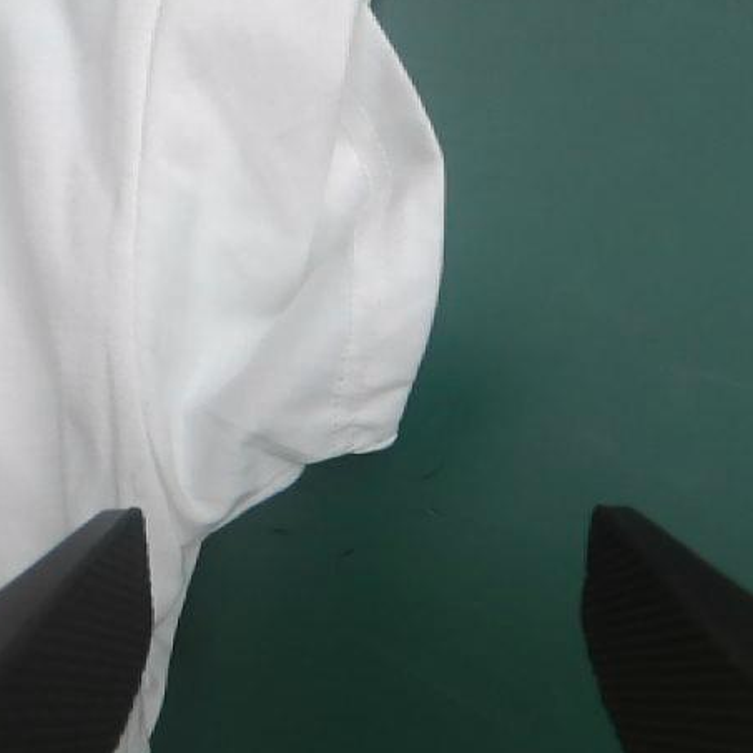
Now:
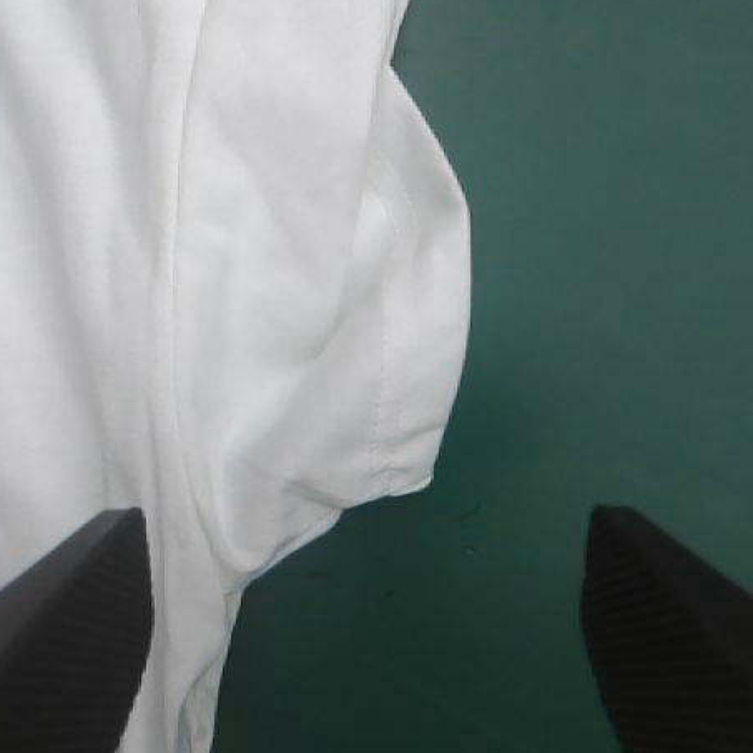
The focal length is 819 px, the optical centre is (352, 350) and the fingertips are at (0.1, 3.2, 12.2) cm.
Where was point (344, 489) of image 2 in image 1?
[307, 444]
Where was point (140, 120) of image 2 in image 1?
[105, 51]
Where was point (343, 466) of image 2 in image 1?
[306, 420]
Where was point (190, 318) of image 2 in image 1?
[152, 262]
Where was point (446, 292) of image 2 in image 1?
[418, 246]
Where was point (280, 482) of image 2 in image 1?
[241, 435]
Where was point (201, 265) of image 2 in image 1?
[166, 207]
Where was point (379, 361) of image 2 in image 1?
[347, 315]
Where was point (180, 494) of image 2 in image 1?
[138, 443]
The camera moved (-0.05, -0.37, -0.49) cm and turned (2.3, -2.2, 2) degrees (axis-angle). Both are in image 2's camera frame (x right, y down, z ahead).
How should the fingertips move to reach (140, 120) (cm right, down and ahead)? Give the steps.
In image 1: (105, 51)
Lens distortion: small
Corrected for the turn = (105, 51) rotated by (-2.3, 2.2, -2) degrees = (133, 99)
Parallax in y = 99 - 120 = -21 px
Pixels from centre = 99 - 350 = -251 px
Depth = (focal length × move down - pixels from centre × move ahead) / parallax = (819 × (-0.37) - (-251) × (-0.49)) / (-21) = (-303.03 - 122.99) / (-21) = -426.02 / (-21) = 20.3 cm
Right of the camera = (x - centre x) × depth / focal length = (140 - 352) × 20.3 / 819 = -5.3 cm
Down from the camera = (y - centre y) × depth / focal length = (120 - 350) × 20.3 / 819 = -5.7 cm
From the fingertips = (right, down, depth) - fingertips = (-5.3, -5.7, 20.3) - (0.1, 3.2, 12.2) = (-5.4, -8.9, 8.1) cm
Would closing now pinch that exact spot? no
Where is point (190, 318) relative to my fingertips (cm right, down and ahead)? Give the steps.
In image 1: (152, 262)
Lens distortion: small
Corrected for the turn = (152, 262) rotated by (-2.3, 2.2, -2) degrees = (183, 302)
Parallax in y = 302 - 318 = -16 px
Pixels from centre = 302 - 350 = -48 px
Depth = (focal length × move down - pixels from centre × move ahead) / parallax = (819 × (-0.37) - (-48) × (-0.49)) / (-16) = (-303.03 - 23.52) / (-16) = -326.55 / (-16) = 20.4 cm
Right of the camera = (x - centre x) × depth / focal length = (190 - 352) × 20.4 / 819 = -4.0 cm
Down from the camera = (y - centre y) × depth / focal length = (318 - 350) × 20.4 / 819 = -0.8 cm
From the fingertips = (right, down, depth) - fingertips = (-4.0, -0.8, 20.4) - (0.1, 3.2, 12.2) = (-4.1, -4.0, 8.2) cm
Would closing now pinch that exact spot? no
